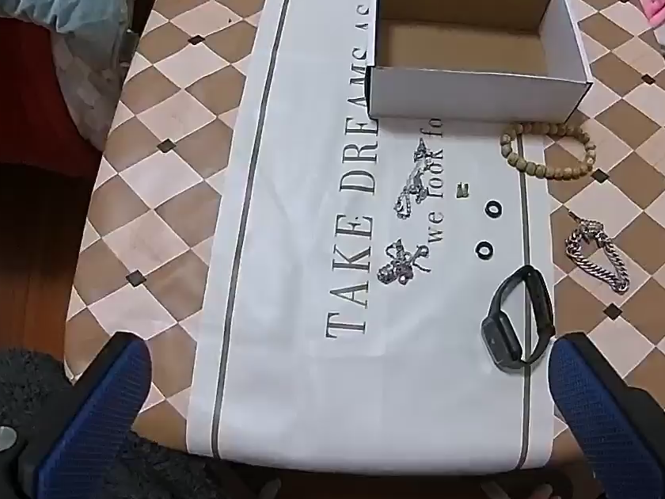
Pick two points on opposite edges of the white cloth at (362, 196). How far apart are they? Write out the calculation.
True size ≈ 27.0 cm
Endpoints: (222, 192), (551, 203)
Apparent size = √((551 - 222)² + (203 - 192)²) = 329 px
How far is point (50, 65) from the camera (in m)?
0.493
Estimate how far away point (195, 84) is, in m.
0.432
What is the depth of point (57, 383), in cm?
31.1
